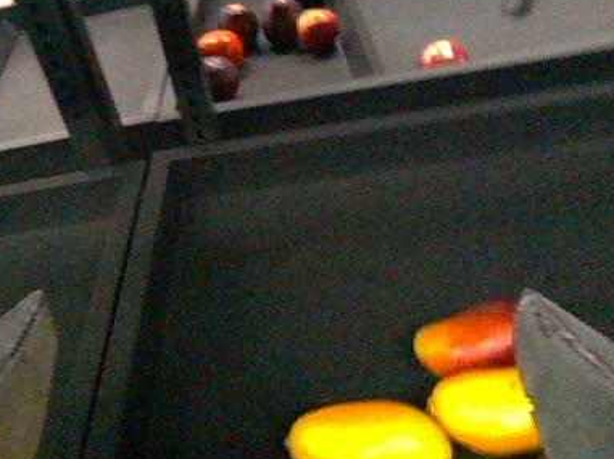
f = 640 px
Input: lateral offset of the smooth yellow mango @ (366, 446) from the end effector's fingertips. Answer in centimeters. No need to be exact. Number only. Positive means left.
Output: -10
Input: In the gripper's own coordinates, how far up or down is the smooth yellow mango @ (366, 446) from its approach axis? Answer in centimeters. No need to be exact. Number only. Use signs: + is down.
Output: 35
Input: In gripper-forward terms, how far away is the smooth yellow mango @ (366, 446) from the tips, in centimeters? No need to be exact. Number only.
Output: 23
